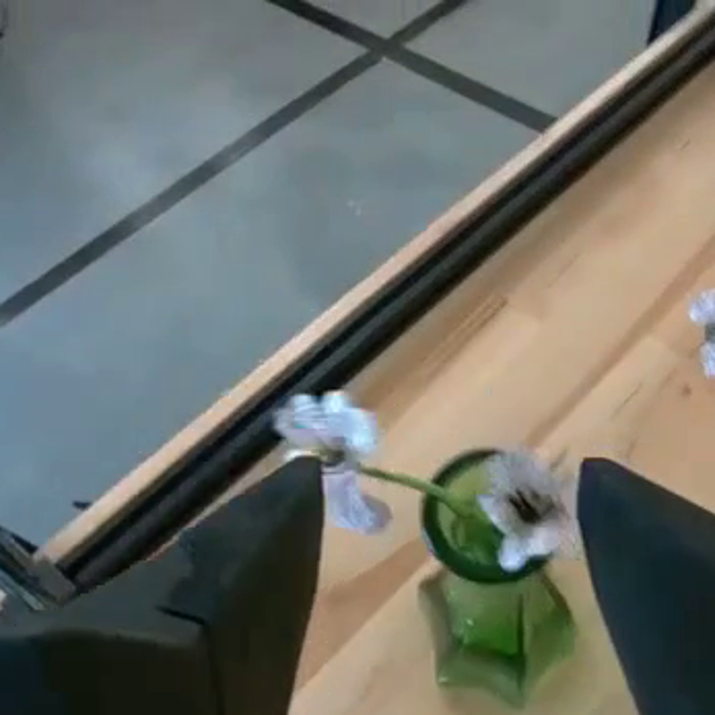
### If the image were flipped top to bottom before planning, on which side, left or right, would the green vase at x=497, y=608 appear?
right

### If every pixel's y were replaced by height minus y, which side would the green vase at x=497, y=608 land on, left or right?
right

